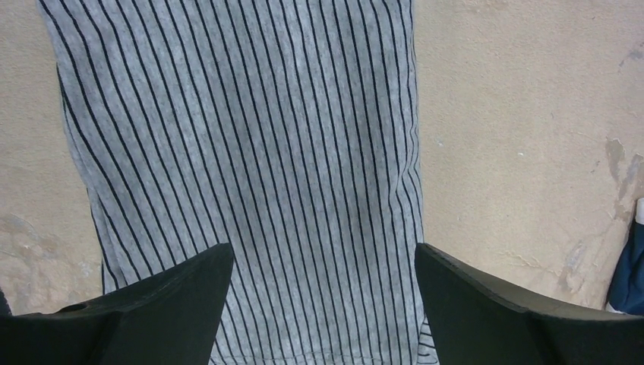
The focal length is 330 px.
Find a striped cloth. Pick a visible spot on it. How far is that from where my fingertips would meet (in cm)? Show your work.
Where the fingertips would meet: at (322, 268), depth ≈ 14.6 cm
Striped cloth: at (240, 113), depth ≈ 17.0 cm
Ahead = object depth − fingertip depth = 17.0 − 14.6 = 2.4 cm
Right of the fingertips ≈ -4.3 cm
Down from the fingertips ≈ -7.4 cm
Straight-line distance = √(ahead² + right² + down²) = √(2.4² + (-4.3)² + (-7.4)²) = 8.9 cm
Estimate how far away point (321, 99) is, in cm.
17.7
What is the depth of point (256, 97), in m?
0.169
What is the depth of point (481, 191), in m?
0.211
